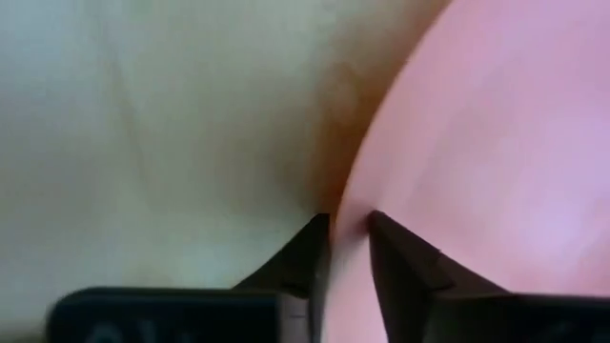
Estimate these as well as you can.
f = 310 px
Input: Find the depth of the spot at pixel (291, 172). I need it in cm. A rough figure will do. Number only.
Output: 9
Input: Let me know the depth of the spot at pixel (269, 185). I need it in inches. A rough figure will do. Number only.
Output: 4
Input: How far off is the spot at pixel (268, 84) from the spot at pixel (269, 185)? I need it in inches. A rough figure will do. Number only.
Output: 1
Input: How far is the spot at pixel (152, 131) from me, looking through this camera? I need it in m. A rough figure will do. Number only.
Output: 0.07
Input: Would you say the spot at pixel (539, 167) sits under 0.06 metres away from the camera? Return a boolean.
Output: false
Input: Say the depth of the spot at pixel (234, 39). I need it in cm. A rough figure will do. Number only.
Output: 7
